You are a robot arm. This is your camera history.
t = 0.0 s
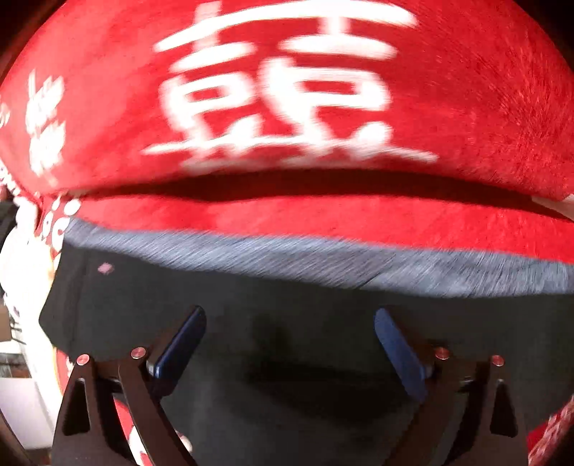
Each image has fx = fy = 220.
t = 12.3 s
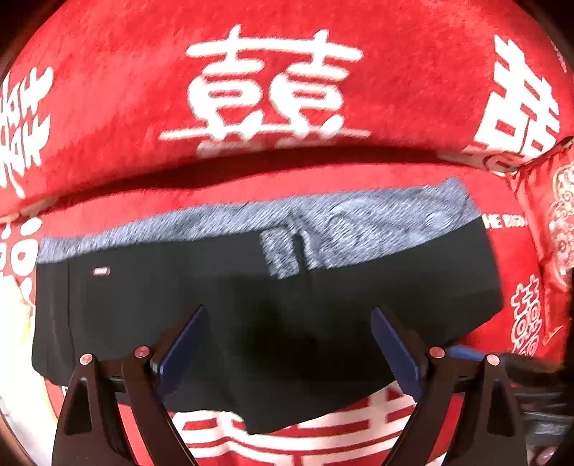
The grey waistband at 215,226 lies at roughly 0.234 m from the camera.
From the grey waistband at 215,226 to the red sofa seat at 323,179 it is 0.140 m.
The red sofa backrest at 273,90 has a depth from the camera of 0.157 m.
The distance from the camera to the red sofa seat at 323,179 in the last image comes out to 0.263 m.
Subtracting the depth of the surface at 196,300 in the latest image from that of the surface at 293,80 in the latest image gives -0.057 m.
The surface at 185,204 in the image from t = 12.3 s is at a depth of 0.236 m.
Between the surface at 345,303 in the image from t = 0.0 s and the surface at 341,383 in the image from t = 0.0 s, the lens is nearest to the surface at 341,383 in the image from t = 0.0 s.
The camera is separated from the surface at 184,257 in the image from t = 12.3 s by 0.221 m.
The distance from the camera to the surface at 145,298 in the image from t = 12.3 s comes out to 0.204 m.
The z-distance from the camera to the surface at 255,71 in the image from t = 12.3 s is 0.138 m.
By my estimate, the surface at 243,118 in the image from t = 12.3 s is 0.179 m from the camera.
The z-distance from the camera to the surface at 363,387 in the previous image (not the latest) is 0.096 m.
